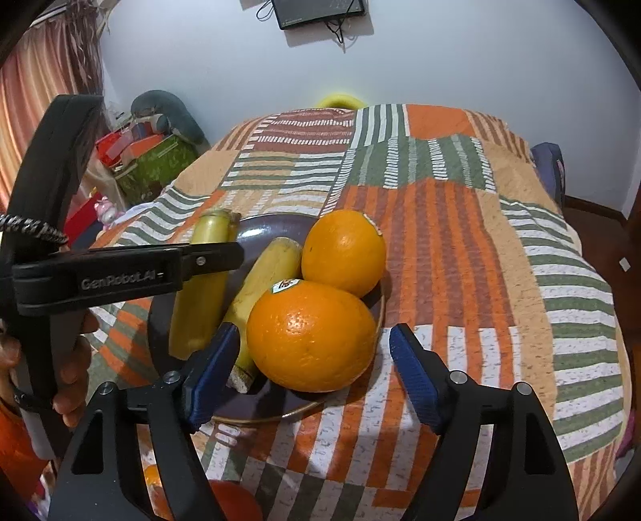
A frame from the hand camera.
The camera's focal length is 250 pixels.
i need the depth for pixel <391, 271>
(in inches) Approx. 7.5 in.
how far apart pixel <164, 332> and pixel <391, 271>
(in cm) Approx. 19.0 cm.
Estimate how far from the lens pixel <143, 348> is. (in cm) Approx. 18.1 cm.
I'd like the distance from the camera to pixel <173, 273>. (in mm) Approx. 89 mm.
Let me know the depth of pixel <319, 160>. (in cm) Approx. 36.7 cm.
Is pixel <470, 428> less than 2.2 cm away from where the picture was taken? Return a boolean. False
